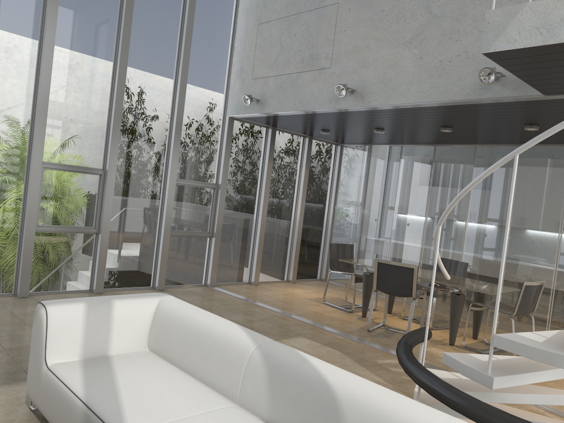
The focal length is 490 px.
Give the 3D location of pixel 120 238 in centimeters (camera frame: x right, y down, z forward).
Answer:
(-220, 37, 668)

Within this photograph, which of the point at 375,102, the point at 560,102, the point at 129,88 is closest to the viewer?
the point at 560,102

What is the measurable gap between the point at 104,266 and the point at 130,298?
3283 millimetres

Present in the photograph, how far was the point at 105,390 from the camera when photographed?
8.67ft

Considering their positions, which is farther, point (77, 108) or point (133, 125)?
point (133, 125)

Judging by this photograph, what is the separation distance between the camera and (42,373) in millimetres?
2919

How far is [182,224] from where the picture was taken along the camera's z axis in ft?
24.0

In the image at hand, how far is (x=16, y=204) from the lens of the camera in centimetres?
574

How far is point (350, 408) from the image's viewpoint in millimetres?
2179

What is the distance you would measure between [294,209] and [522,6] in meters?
5.99

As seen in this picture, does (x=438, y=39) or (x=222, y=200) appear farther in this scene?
(x=222, y=200)

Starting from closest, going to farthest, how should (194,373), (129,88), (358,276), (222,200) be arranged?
(194,373), (129,88), (358,276), (222,200)

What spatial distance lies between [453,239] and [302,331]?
10.9ft

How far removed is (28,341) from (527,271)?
6.27m

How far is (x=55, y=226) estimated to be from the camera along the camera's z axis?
606 centimetres

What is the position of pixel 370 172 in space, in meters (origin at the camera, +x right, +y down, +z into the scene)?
(1.62, -0.72, 8.93)

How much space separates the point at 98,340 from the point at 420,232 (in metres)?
6.07

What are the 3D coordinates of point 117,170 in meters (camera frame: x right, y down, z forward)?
(-2.21, -0.55, 6.54)

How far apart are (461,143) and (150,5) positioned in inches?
197

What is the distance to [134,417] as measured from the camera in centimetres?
238

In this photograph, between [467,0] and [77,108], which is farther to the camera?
[77,108]

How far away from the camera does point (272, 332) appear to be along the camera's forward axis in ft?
18.2

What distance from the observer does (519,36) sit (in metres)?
3.25
